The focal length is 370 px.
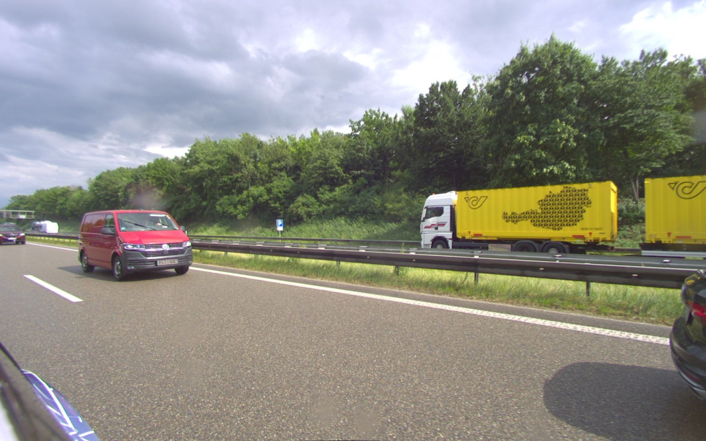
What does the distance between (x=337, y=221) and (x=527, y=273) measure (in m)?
39.6

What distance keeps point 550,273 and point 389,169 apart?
153 feet

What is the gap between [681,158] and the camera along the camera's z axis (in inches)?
1433

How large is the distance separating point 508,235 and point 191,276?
15.9m

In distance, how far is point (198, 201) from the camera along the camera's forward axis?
69667 millimetres

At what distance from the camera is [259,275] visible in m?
11.0

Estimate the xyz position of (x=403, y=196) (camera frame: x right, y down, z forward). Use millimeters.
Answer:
(6436, -2616, 42381)

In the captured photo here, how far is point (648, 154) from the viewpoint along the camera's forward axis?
26551mm

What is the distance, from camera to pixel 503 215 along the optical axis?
19823mm

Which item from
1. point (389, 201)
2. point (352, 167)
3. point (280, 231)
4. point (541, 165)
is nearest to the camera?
point (541, 165)

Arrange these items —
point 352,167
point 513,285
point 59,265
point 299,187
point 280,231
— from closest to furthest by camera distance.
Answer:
1. point 513,285
2. point 59,265
3. point 280,231
4. point 352,167
5. point 299,187

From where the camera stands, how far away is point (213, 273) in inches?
440

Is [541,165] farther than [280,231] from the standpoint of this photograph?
No

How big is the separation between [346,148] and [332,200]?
8756mm

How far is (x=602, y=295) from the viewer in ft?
20.6

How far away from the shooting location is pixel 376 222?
4190 cm

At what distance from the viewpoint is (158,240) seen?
437 inches

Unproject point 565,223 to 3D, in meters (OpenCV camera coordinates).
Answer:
(10.62, 0.19, 17.90)

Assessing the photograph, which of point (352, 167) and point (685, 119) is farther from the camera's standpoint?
point (352, 167)

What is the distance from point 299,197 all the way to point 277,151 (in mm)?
11187

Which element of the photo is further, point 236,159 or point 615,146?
point 236,159

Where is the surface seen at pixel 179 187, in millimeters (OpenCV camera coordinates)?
(-35662, -6641, 78163)

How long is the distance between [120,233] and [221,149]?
196 feet
